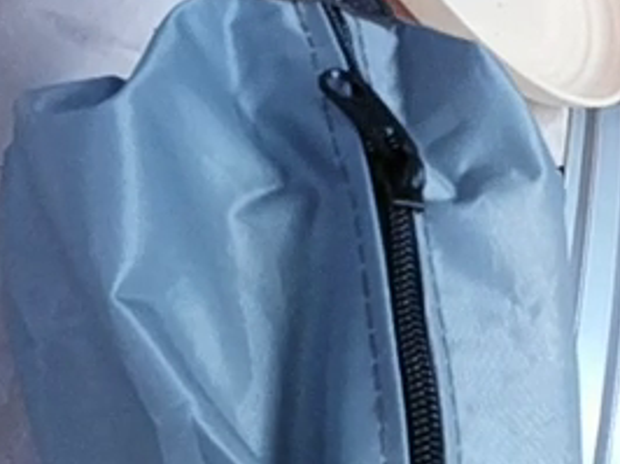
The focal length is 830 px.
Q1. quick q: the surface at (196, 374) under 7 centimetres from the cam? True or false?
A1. false

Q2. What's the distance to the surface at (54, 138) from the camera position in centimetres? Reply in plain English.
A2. Close to 11.9 centimetres.

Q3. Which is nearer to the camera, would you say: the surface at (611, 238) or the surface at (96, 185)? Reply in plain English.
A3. The surface at (96, 185) is closer to the camera.

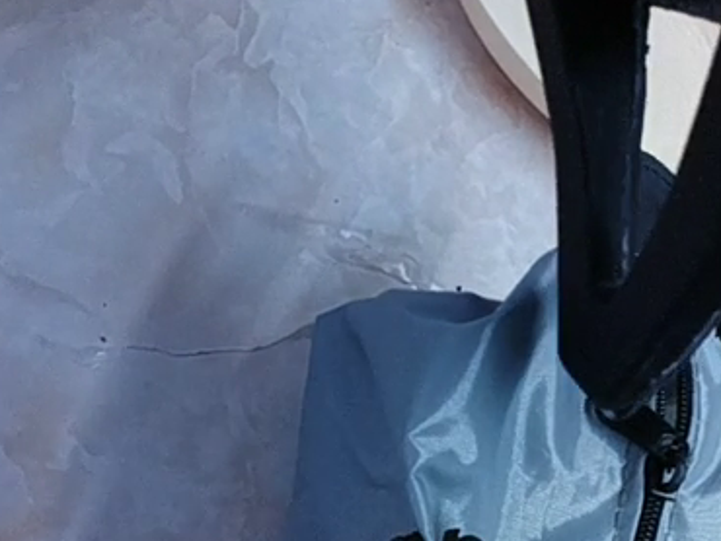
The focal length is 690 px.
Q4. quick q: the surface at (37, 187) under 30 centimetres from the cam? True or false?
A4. true

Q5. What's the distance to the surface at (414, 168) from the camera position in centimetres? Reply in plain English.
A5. Close to 22.6 centimetres.

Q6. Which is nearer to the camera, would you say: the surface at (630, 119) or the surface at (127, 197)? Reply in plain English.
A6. The surface at (630, 119) is closer to the camera.

